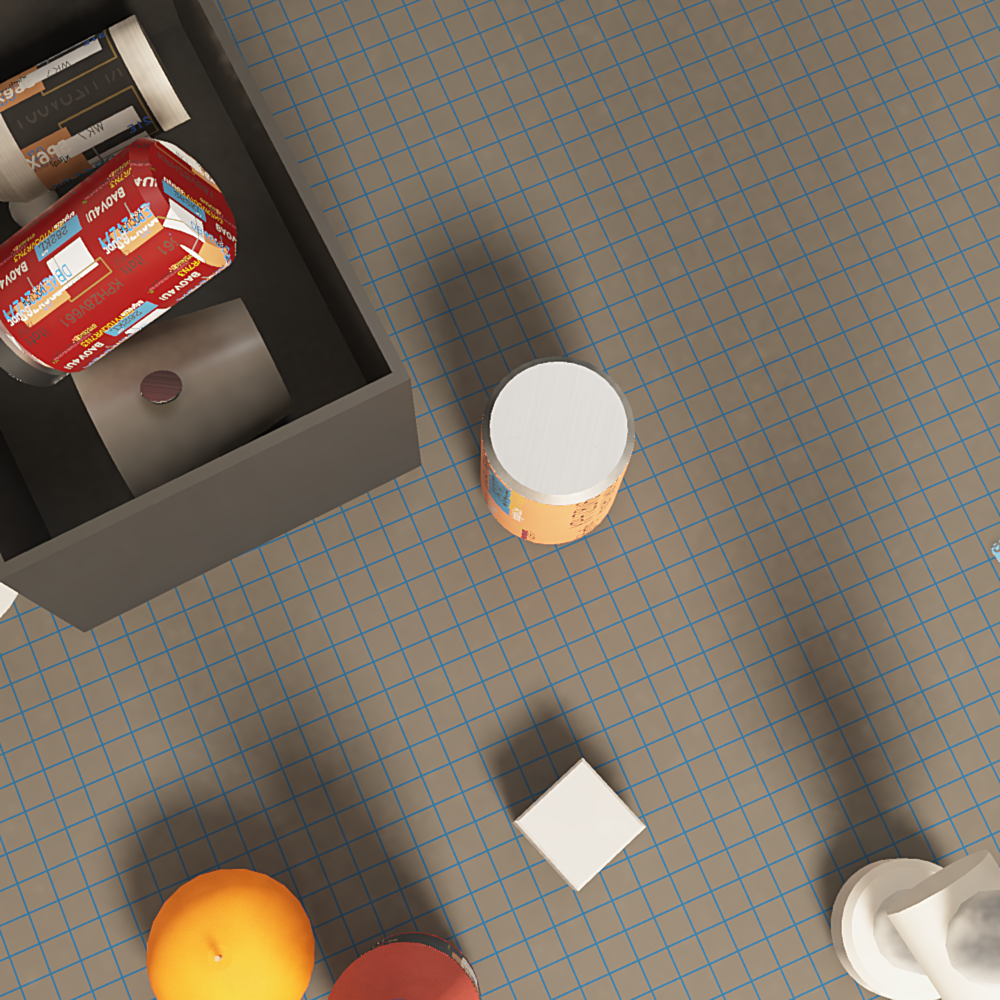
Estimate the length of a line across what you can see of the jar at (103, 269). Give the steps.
Physical span: about 6.8 cm
Edges: (55, 202), (143, 325)
Apparent span = sqrt((143 - 55)^2 + (325 - 202)^2) = 151 px
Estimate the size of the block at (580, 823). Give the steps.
Physical span: about 4.6 cm
Edges: (544, 857), (613, 793)
Apparent span = sqrt((613 - 544)^2 + (857 - 793)^2) = 94 px
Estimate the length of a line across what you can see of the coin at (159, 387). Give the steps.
Physical span: about 2.0 cm
Edges: (140, 387), (181, 387)
Apparent span = 181 - 140 = 41 px
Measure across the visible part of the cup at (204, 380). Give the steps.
Physical span: about 9.2 cm
Edges: (99, 433), (266, 350)
Apparent span = sqrt((266 - 99)^2 + (433 - 350)^2) = 186 px
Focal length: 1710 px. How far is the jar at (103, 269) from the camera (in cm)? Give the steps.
Distance = focal length * physical span / apparent span = 1710 * 6.8 / 151 = 77.0 cm
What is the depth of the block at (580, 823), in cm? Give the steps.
Distance = focal length * physical span / apparent span = 1710 * 4.6 / 94 = 83.7 cm
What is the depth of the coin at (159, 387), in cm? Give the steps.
Distance = focal length * physical span / apparent span = 1710 * 2.0 / 41 = 83.4 cm
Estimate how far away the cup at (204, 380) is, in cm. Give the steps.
Distance = focal length * physical span / apparent span = 1710 * 9.2 / 186 = 84.6 cm
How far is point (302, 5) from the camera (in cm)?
98.4
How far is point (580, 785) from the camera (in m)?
0.849
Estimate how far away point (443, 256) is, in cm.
95.4
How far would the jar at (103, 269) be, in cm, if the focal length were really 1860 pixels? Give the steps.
Distance = focal length * physical span / apparent span = 1860 * 6.8 / 151 = 83.8 cm
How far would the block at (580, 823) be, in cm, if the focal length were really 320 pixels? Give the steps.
Distance = focal length * physical span / apparent span = 320 * 4.6 / 94 = 15.7 cm
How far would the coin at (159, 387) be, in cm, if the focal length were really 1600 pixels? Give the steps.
Distance = focal length * physical span / apparent span = 1600 * 2.0 / 41 = 78.0 cm
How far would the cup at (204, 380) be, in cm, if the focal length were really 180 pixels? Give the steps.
Distance = focal length * physical span / apparent span = 180 * 9.2 / 186 = 8.9 cm
